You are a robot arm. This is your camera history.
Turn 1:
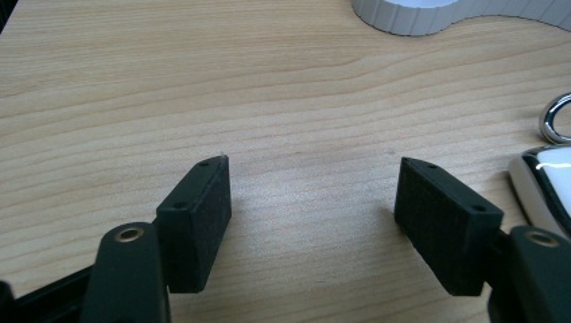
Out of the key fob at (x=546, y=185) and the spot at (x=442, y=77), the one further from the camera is the spot at (x=442, y=77).
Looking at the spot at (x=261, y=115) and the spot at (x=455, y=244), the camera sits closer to the spot at (x=455, y=244).
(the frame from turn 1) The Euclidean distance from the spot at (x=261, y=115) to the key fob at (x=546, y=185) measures 11 centimetres.
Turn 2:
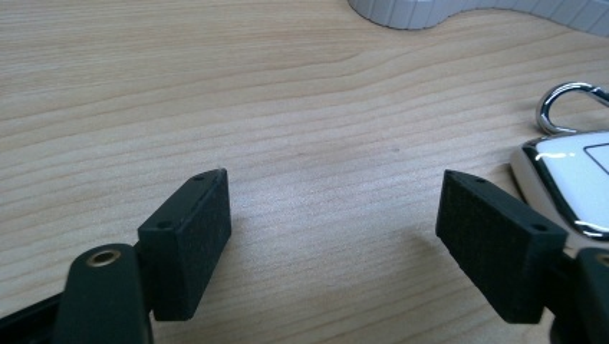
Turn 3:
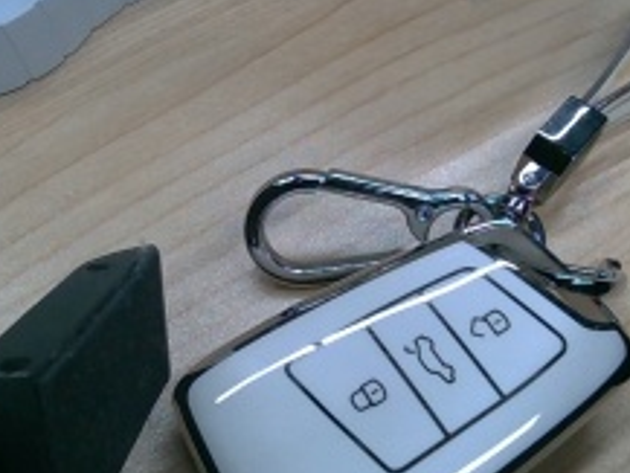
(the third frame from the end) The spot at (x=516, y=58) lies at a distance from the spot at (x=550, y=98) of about 3 centimetres.
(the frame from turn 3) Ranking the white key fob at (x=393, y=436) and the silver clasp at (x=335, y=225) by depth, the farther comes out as the silver clasp.
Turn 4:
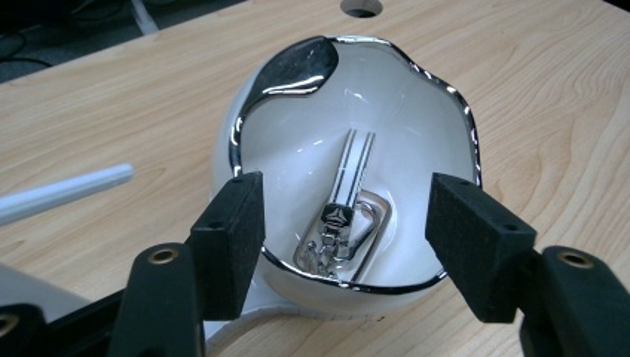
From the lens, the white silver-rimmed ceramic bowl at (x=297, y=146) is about 19 centimetres away.
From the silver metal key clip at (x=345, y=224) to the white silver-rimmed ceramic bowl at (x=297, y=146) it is 6 centimetres.
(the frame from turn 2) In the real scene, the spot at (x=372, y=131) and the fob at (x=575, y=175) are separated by 7 centimetres, point to point.
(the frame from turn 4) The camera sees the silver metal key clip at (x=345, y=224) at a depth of 16 centimetres.
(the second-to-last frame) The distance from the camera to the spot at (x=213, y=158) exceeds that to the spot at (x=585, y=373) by 4 centimetres.
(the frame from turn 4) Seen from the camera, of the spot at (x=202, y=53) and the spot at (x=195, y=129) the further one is the spot at (x=202, y=53).
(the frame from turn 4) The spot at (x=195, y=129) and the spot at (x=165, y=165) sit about 4 centimetres from each other.
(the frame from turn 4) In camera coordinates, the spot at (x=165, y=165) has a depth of 25 centimetres.
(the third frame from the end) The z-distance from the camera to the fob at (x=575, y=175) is 10 centimetres.
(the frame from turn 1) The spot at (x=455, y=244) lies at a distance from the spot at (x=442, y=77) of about 10 centimetres.
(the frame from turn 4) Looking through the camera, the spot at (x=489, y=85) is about 30 centimetres away.
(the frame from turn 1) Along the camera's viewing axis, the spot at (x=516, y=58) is 15 centimetres out.
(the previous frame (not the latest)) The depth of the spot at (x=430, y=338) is 10 centimetres.
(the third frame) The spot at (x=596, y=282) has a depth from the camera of 11 centimetres.
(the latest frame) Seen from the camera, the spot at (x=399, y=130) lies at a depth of 20 centimetres.
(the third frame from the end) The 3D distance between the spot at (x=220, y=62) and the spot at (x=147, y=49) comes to 4 centimetres.
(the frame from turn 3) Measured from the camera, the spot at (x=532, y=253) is 10 centimetres away.
